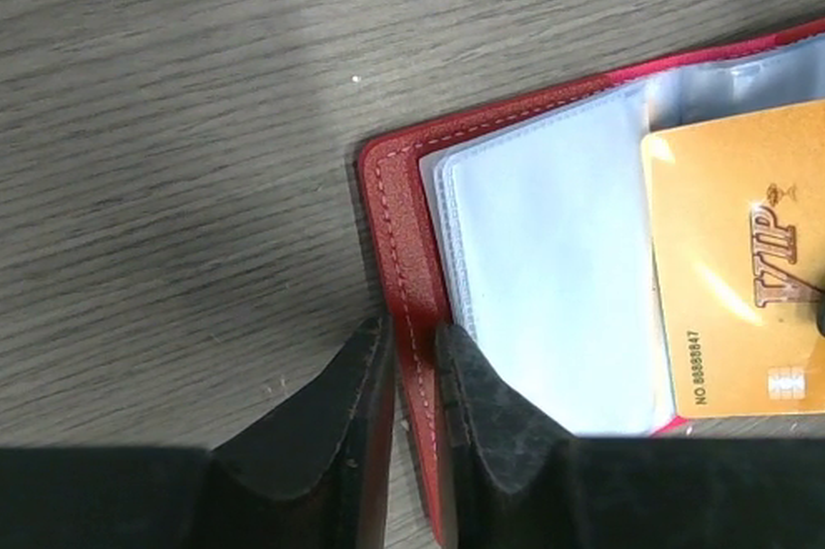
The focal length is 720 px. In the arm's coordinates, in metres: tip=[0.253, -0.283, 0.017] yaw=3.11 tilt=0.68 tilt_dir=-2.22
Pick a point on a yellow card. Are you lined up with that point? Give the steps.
Yellow card: pixel (777, 183)
Spot straight below the gripper: (406, 336)
Gap right in the image ~ 0.081 m
Gap up in the image ~ 0.029 m
Image right, in the arm's axes = (cos(yaw), sin(yaw)) = (cos(3.11), sin(3.11)) = (-1.000, 0.032)
Image up, in the arm's axes = (-sin(yaw), cos(yaw)) = (-0.032, -1.000)
Move = gap right * image right + gap up * image up = 0.081 * (-1.000, 0.032) + 0.029 * (-0.032, -1.000) = (-0.082, -0.026) m
Goal = tip + move = (0.253, -0.283) + (-0.082, -0.026) = (0.171, -0.309) m
Length of the move = sqrt((-0.082)**2 + (-0.026)**2) = 0.086 m
Lined up (within 0.02 m)? 0.086 >= 0.02, so no
